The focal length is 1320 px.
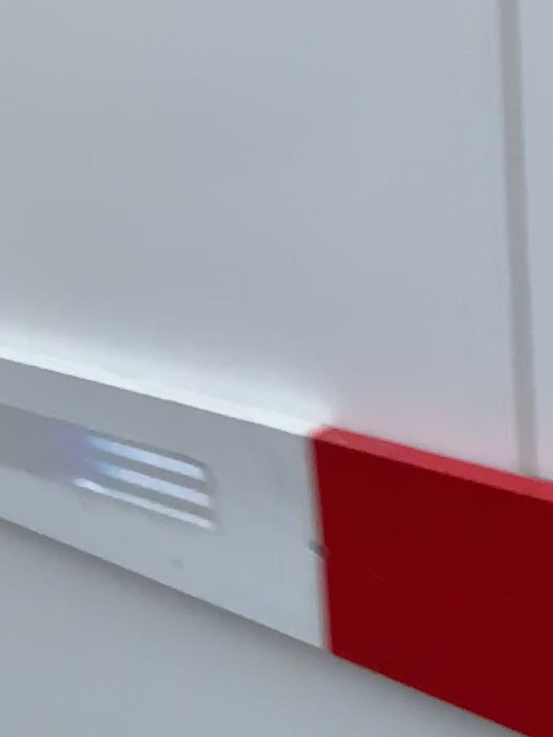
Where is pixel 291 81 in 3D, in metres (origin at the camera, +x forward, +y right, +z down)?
(0.79, 0.01, -0.17)

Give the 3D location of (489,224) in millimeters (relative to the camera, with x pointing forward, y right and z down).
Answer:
(712, 116, -78)

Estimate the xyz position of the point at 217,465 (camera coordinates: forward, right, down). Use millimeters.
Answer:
(901, -39, 63)

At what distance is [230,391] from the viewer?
2.99 ft

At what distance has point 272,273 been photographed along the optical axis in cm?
85

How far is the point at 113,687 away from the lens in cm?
112

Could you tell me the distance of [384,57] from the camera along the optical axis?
0.74m

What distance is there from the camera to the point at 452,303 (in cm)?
75

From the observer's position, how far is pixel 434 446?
2.56 feet

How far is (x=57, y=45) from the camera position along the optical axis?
955 mm

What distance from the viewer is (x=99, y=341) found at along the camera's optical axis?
3.33 feet

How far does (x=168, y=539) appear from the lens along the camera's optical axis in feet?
3.18
